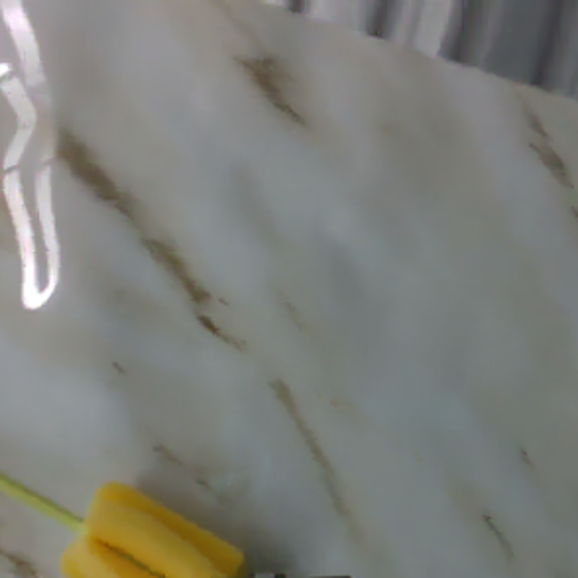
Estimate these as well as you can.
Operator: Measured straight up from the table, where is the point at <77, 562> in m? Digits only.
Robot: 0.034
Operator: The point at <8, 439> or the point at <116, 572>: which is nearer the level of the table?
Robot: point at <8, 439>
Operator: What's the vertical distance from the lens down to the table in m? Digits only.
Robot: 0.399
